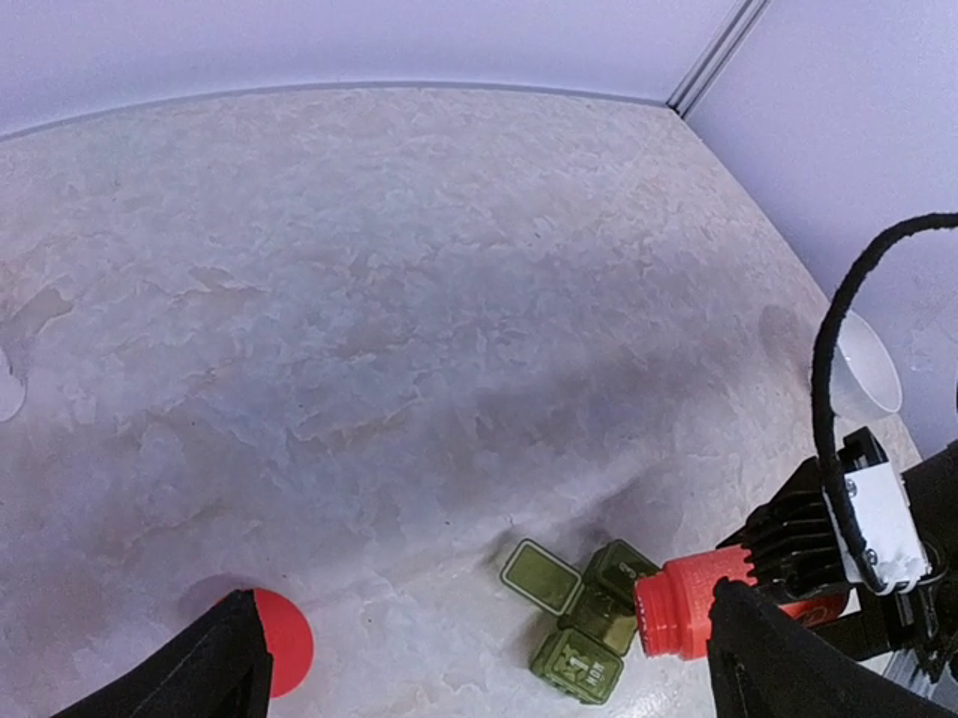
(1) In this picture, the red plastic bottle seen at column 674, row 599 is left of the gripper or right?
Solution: Right!
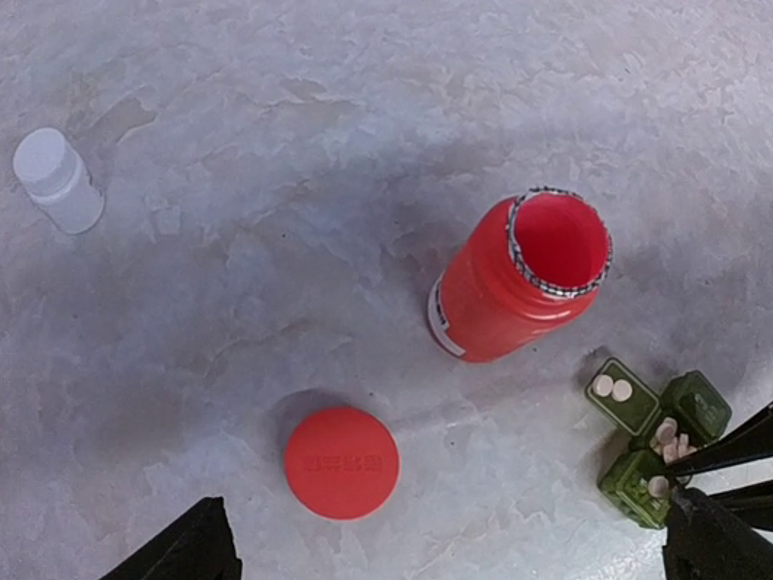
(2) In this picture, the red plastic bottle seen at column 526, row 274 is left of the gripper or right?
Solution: Right!
